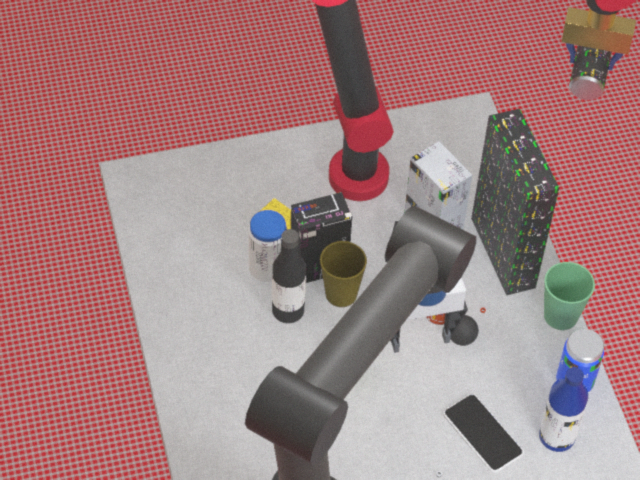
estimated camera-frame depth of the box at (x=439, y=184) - 3.0 m.
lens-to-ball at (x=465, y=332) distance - 3.0 m.
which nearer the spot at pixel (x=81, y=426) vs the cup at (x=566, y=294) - The cup at (x=566, y=294).
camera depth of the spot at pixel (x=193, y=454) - 2.9 m.
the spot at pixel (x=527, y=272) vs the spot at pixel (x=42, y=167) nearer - The spot at pixel (x=527, y=272).
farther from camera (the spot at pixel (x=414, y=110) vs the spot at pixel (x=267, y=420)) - The spot at pixel (x=414, y=110).
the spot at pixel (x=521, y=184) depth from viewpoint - 2.9 m.
